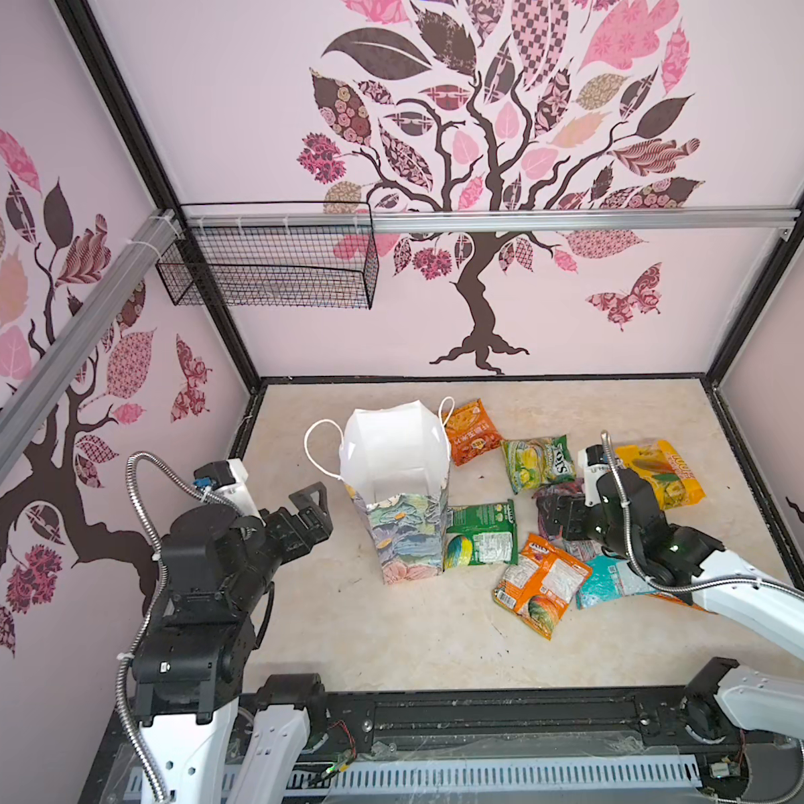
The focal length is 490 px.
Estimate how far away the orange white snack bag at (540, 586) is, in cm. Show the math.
Edge pixels: (509, 567), (570, 605)
Physical span ≈ 12.4 cm
Span in the image = sqrt((570 - 509)^2 + (605 - 567)^2) = 72 px
Depth = focal length * physical span / span in the image = 490 * 12.4 / 72 = 84.4 cm
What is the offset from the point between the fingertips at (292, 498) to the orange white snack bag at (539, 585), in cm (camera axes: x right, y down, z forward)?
36.7, 18.5, 19.7
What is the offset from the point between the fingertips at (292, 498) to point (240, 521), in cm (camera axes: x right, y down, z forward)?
2.3, -1.0, -20.3
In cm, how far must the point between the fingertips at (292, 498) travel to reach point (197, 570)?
23.3
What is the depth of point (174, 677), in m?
0.408
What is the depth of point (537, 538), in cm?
94.2
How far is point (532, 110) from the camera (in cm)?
81.6
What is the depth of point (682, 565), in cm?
57.3
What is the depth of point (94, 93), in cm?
73.8
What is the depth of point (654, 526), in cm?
62.5
